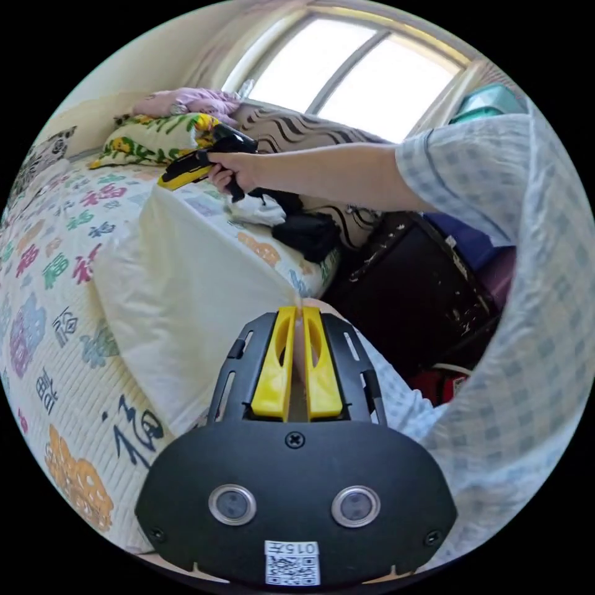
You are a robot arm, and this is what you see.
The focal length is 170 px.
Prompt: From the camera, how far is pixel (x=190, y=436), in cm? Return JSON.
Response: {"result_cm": 4.2}

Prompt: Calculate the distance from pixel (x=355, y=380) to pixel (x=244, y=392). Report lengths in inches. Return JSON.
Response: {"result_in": 1.9}

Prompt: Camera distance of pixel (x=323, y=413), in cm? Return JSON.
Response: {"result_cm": 6.0}

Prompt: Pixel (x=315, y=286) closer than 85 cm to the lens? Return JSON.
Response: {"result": true}

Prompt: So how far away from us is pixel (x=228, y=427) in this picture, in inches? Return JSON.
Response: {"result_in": 1.8}

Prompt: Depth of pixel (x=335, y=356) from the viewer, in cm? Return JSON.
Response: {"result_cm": 8.2}

